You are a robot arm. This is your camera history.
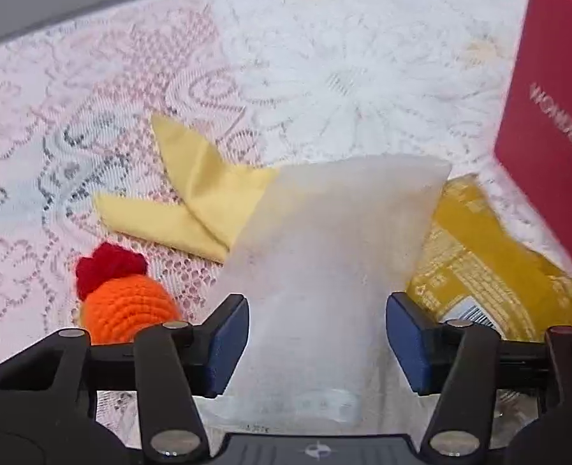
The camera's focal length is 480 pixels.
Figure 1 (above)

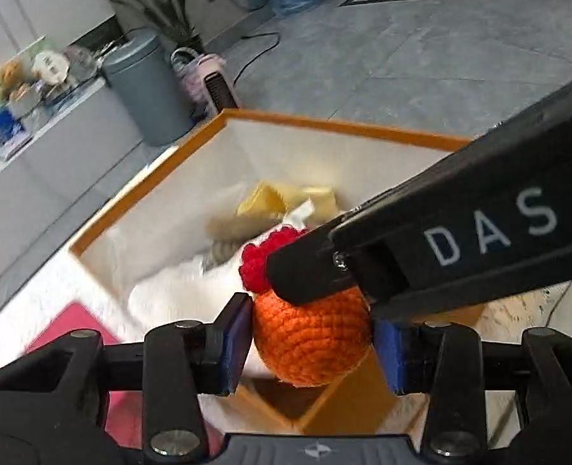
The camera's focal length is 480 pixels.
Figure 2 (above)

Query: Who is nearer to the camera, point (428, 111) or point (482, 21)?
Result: point (428, 111)
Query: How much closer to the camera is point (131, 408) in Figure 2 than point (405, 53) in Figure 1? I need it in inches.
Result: 3.0 in
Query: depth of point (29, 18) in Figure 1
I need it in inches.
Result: 52.4 in
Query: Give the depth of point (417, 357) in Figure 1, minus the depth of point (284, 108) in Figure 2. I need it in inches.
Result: -58.8 in
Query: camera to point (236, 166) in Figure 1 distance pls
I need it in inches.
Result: 10.2 in
